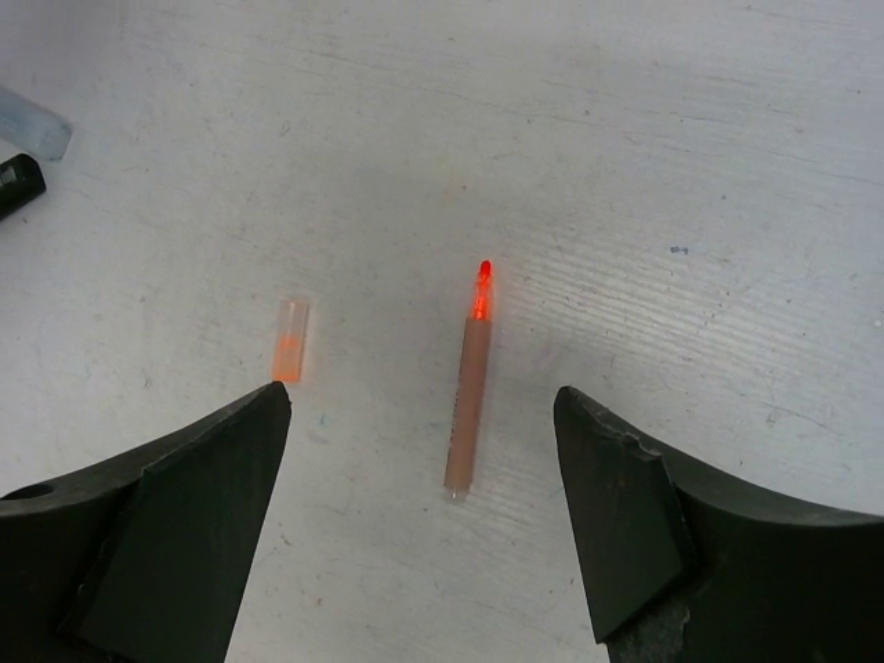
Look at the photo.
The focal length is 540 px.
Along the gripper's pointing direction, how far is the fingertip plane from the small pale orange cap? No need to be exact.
Moving straight along its axis, the tool tip reaches the level of the small pale orange cap after 83 millimetres.
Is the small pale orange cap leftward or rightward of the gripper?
In this image, the small pale orange cap sits on the gripper's left.
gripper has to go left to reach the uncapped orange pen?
No.
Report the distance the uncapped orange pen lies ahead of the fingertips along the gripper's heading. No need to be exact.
Along where the gripper points, the separation between its tips and the uncapped orange pen is 46 millimetres.
